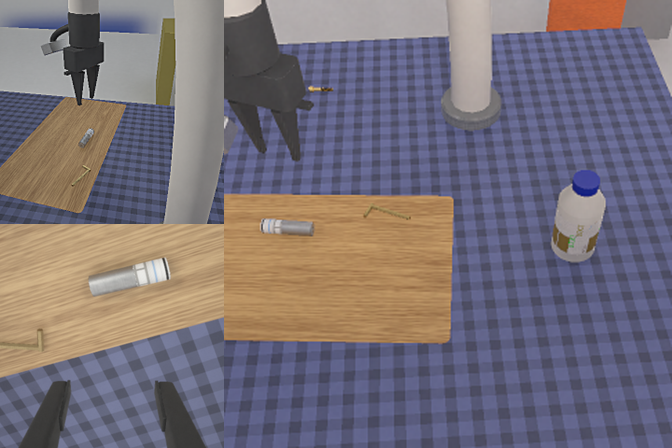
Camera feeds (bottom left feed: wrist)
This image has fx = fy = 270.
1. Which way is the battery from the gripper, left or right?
Horizontally, the battery is offset from the gripper to the right.
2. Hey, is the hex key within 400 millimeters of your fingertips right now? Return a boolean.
True
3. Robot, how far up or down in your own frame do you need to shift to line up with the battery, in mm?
In the gripper's frame, the battery sits relative to its pointing line, up or down, at 15 millimeters up.
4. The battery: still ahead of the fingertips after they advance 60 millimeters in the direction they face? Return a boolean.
True
